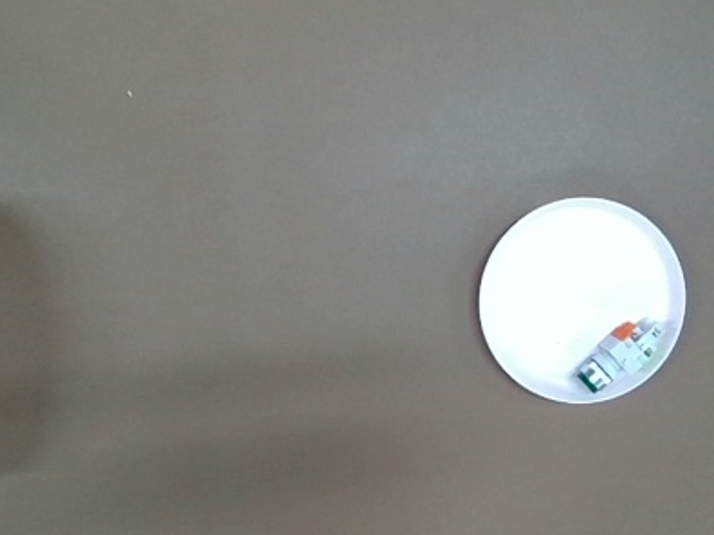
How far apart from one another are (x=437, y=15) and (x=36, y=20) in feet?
1.170

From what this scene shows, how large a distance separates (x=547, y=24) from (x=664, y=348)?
307mm

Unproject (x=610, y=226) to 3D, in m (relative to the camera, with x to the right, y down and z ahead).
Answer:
(0.227, -0.037, 0.615)

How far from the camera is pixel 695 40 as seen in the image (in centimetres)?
61.0

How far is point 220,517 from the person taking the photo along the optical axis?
65.7cm

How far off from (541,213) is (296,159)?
0.737ft

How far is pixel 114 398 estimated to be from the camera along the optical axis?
0.659 metres

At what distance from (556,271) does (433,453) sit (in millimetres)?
203

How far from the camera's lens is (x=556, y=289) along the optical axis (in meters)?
0.623

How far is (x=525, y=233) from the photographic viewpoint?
62.1cm

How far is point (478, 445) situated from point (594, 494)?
119mm

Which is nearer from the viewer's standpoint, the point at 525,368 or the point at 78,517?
the point at 525,368

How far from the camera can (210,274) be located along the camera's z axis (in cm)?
64.7

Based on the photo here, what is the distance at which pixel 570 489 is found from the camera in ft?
2.081

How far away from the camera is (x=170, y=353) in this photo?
25.72 inches

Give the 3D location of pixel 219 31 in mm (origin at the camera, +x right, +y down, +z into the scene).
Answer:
(-121, -209, 637)

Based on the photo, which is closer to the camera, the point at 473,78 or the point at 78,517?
the point at 473,78

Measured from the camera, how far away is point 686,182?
24.23 inches

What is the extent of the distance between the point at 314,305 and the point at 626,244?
287 millimetres

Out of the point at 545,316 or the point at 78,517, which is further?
the point at 78,517

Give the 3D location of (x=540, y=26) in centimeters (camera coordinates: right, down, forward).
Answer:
(16.3, -21.4, 61.8)
